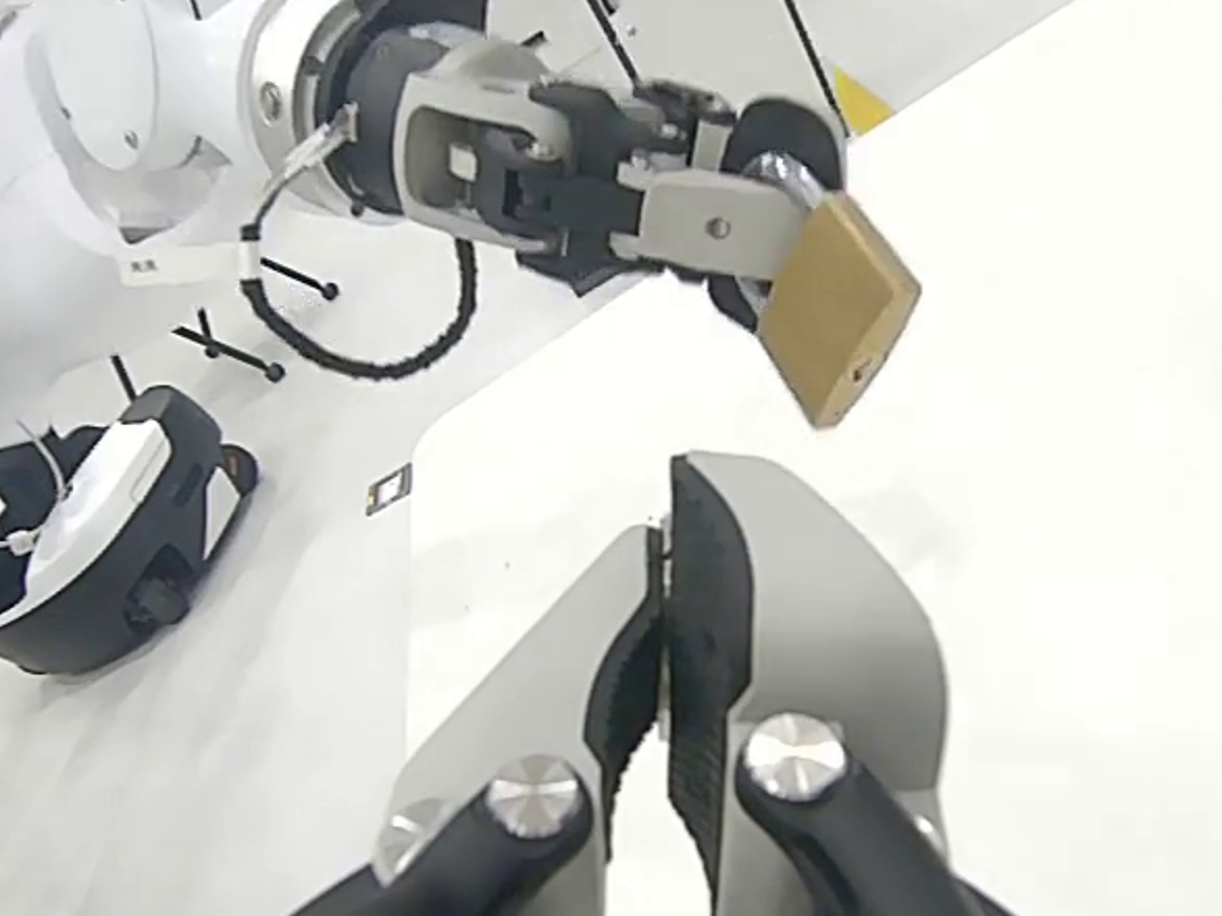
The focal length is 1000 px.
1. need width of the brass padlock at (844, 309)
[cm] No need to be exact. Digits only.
3
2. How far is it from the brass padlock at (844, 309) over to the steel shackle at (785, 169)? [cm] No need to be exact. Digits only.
4
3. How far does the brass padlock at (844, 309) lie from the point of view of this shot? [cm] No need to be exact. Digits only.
22
